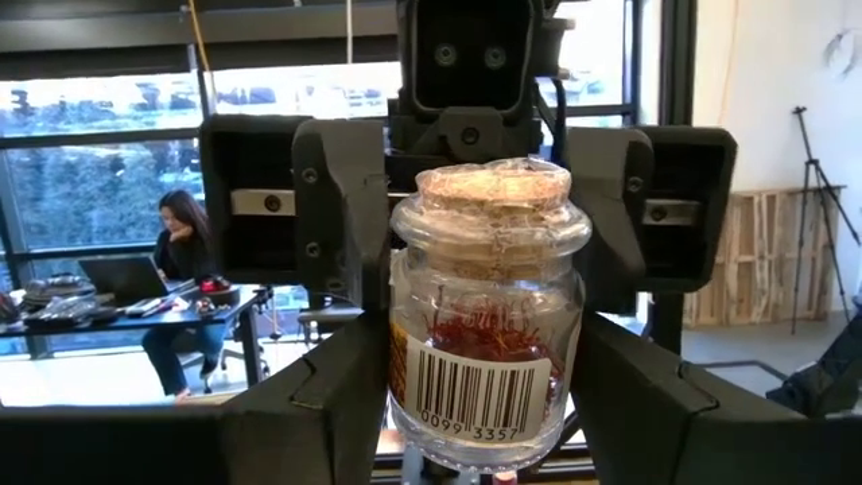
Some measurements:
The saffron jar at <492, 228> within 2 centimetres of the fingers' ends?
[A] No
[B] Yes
[A]
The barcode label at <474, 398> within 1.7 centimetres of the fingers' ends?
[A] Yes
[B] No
[B]
